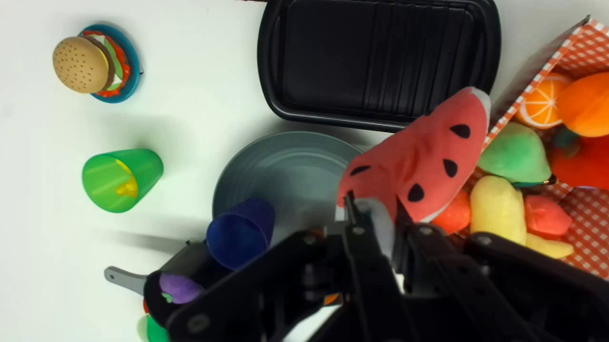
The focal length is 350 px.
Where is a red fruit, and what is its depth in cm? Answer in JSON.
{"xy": [583, 164], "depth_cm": 32.9}
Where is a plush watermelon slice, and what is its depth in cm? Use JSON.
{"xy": [442, 152], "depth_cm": 17.4}
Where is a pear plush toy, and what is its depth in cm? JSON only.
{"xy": [516, 152], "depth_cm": 35.1}
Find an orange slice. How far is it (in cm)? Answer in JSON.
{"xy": [542, 103], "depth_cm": 34.3}
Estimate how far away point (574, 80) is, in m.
0.35
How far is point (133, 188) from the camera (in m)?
0.47
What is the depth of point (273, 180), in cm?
47.7
